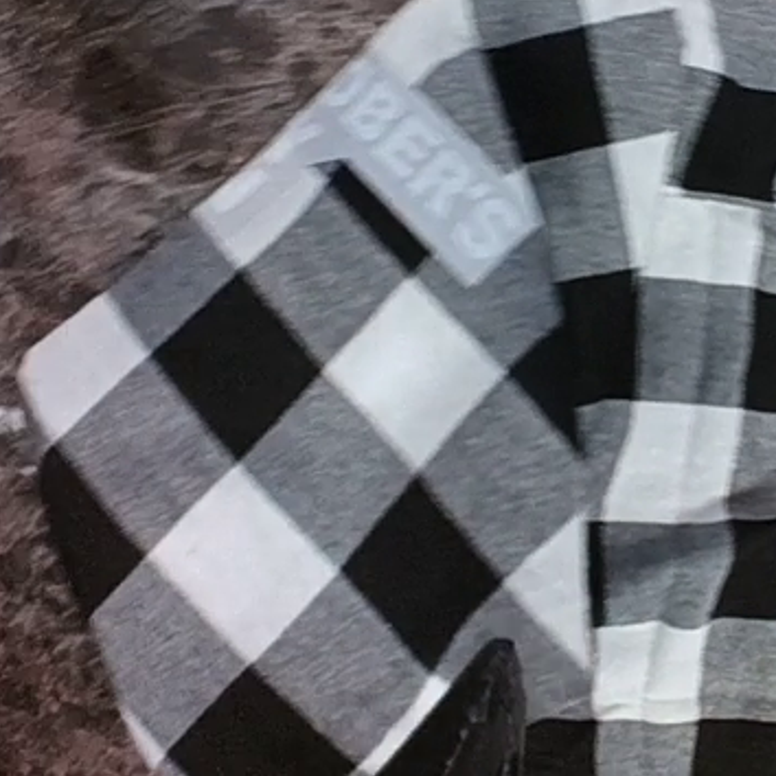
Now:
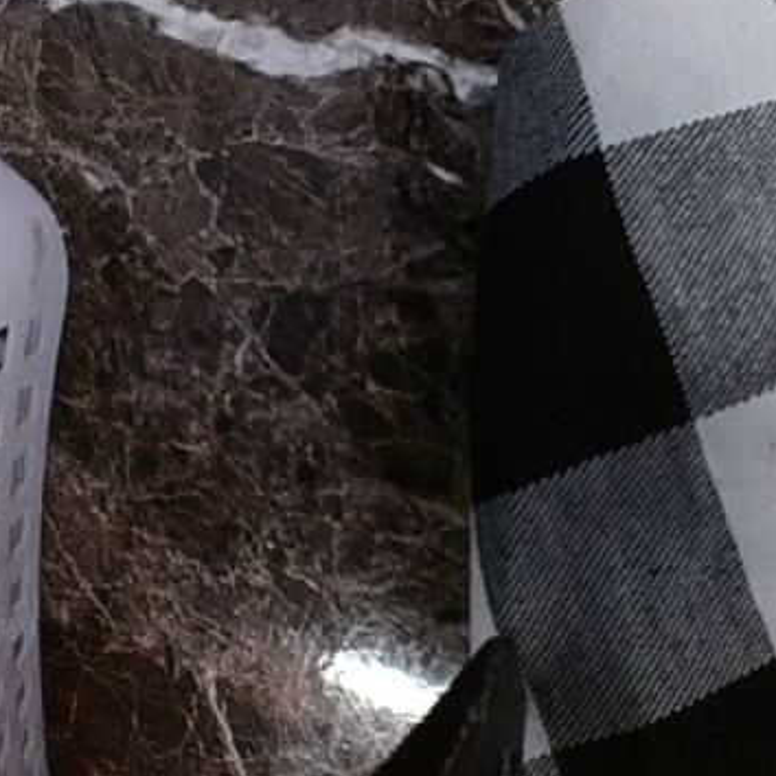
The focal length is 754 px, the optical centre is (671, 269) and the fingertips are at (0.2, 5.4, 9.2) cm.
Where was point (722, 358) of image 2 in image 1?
[144, 519]
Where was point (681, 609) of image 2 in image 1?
[192, 650]
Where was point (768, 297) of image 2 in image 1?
[158, 478]
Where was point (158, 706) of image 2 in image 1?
out of view
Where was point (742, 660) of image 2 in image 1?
[231, 670]
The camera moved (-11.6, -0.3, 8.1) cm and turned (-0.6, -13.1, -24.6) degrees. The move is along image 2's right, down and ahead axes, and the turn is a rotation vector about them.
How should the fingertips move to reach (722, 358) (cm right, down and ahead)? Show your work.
Match in image 1: (144, 519)
Lens distortion: too large to triangulate
Depth ≈ 10.0 cm
Right of the camera = (x - centre x) · depth / focal length = (722 - 671) · 10.0 / 754 = 0.7 cm
Down from the camera = (y - centre y) · depth / focal length = (358 - 269) · 10.0 / 754 = 1.2 cm
From the fingertips = (right, down, depth) - fingertips = (0.7, 1.2, 10.0) - (0.2, 5.4, 9.2) = (0.5, -4.2, 0.8) cm
Between the fingers? no
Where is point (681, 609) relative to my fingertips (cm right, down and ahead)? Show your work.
Match in image 1: (192, 650)
Lens distortion: too large to triangulate
Depth ≈ 9.4 cm
Right of the camera ≈ 0.1 cm
Down from the camera ≈ 4.6 cm
From the fingertips = (right, down, depth) - fingertips = (0.1, 4.6, 9.4) - (0.2, 5.4, 9.2) = (-0.1, -0.8, 0.2) cm
Between the fingers? yes
